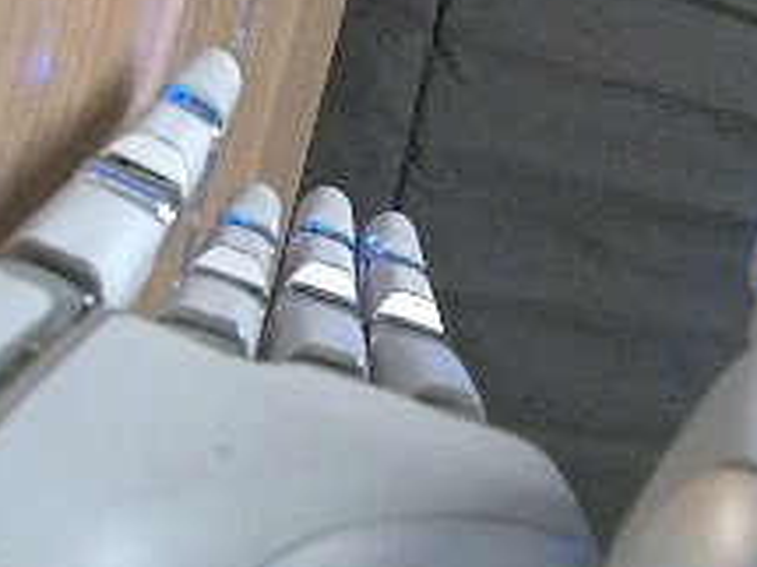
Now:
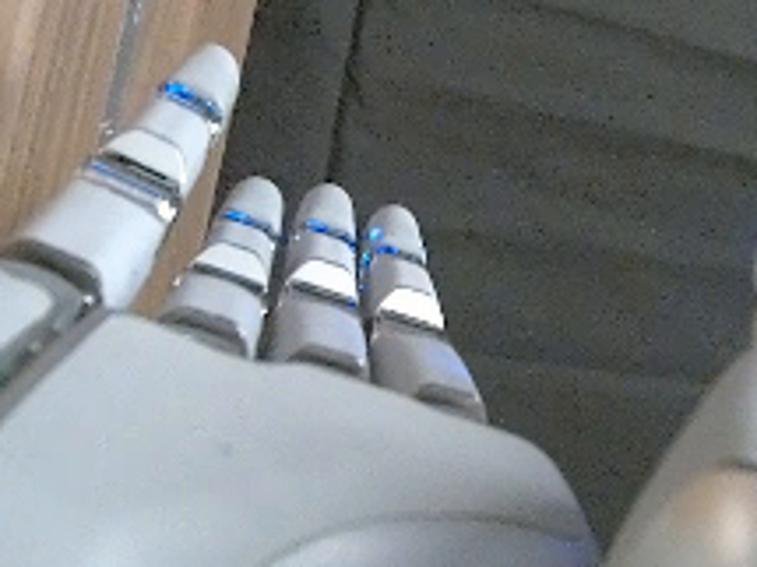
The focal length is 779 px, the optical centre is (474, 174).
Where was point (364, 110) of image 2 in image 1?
[425, 179]
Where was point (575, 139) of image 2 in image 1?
[634, 210]
